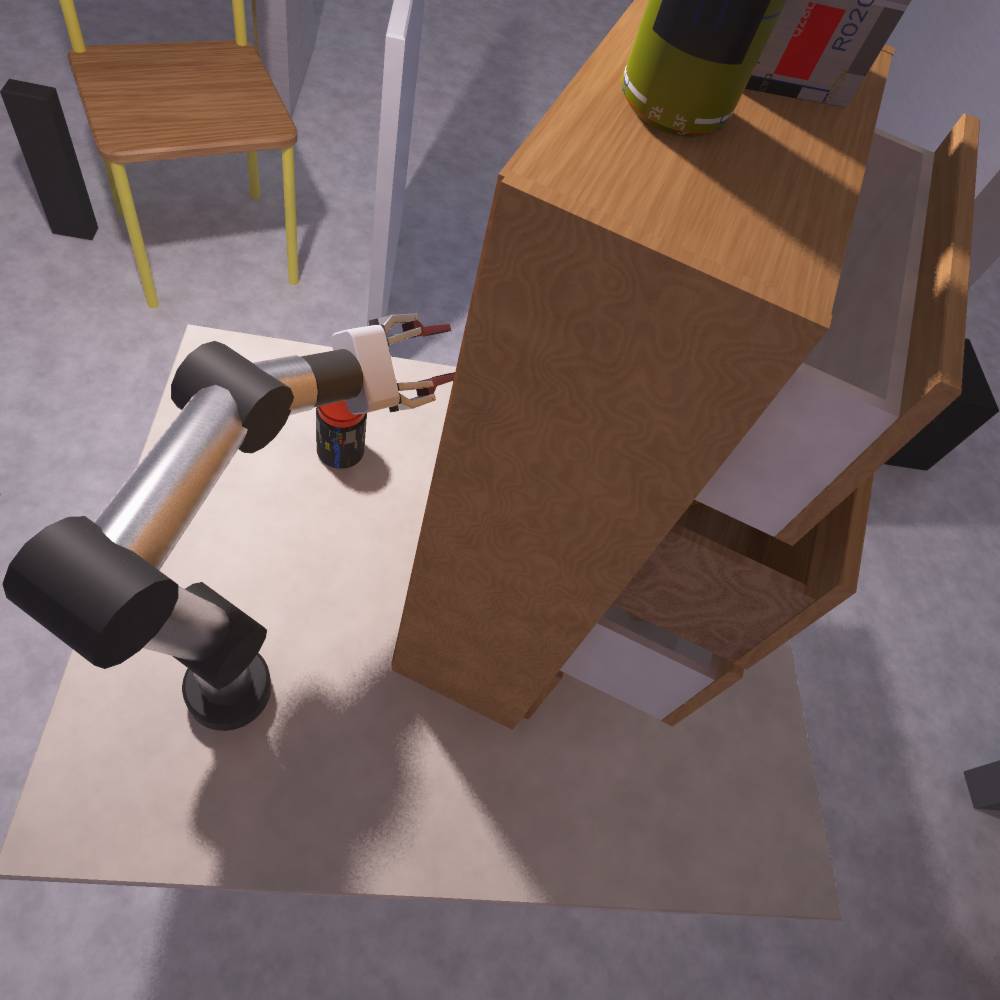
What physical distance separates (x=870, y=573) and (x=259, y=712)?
5.633 ft

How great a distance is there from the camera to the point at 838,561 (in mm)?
504

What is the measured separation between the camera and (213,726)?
81.7 cm

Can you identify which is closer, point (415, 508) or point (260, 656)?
point (260, 656)

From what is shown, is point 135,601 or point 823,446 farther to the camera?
point 135,601

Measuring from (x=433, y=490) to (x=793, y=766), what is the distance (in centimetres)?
66.2

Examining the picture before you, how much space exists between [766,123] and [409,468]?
723mm

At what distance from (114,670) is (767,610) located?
70.8cm

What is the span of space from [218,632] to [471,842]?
37.7 centimetres

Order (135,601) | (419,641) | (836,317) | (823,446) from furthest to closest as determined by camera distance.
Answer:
(419,641) > (836,317) > (135,601) > (823,446)

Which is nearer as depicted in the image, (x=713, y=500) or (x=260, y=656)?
(x=713, y=500)

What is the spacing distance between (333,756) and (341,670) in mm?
100

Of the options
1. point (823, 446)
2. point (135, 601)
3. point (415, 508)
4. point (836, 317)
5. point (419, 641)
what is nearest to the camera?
point (823, 446)

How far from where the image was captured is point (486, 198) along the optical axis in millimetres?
2518

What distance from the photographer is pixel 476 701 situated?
0.87 meters

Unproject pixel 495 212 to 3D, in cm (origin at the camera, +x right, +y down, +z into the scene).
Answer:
(-0.2, -13.7, 35.7)

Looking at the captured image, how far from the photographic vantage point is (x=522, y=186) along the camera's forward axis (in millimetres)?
345

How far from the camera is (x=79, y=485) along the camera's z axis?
1690 mm

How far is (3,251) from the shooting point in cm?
199.7

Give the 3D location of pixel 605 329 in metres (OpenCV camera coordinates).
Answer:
(0.054, -0.088, 0.384)

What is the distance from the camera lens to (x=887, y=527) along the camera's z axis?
2.10 metres

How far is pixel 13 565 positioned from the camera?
46.8 centimetres

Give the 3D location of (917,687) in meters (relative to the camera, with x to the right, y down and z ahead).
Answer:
(1.031, 0.463, 1.845)
